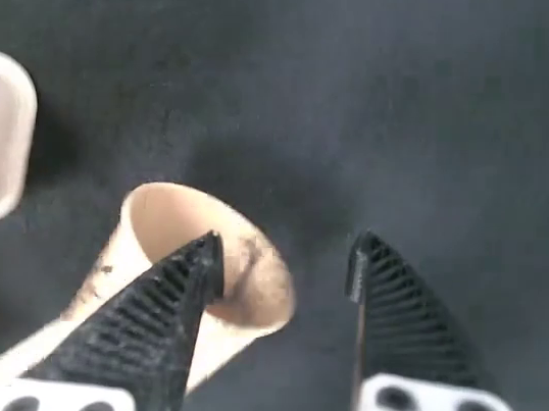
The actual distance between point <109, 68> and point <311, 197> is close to 0.100m.
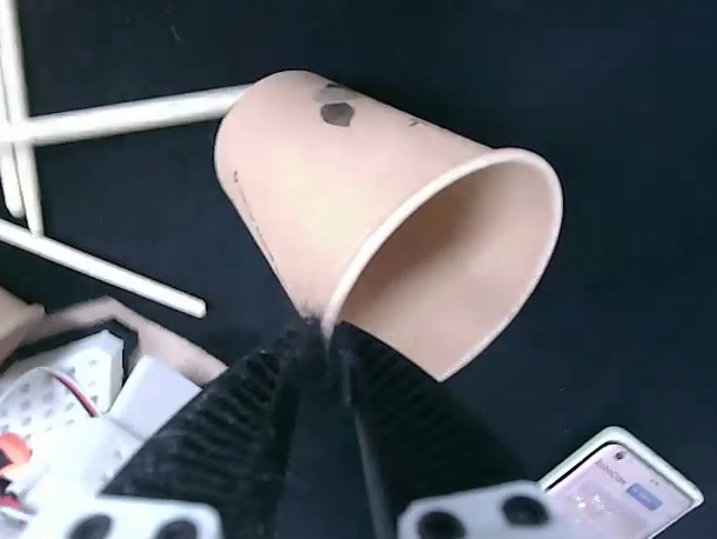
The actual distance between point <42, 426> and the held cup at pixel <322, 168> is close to 0.184m.
